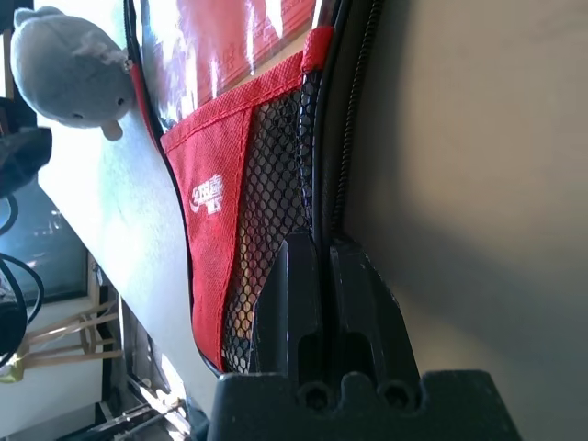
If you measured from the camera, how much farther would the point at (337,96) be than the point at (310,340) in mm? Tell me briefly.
Just about 26 millimeters.

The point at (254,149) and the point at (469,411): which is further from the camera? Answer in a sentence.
That's the point at (254,149).

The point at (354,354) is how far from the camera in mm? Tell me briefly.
Roughly 81 millimeters from the viewpoint.

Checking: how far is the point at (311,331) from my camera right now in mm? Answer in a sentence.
That's 78 millimeters.

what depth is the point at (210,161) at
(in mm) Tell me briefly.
Somewhere near 164 millimeters.

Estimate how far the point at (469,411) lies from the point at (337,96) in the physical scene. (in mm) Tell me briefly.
Around 84 millimeters.

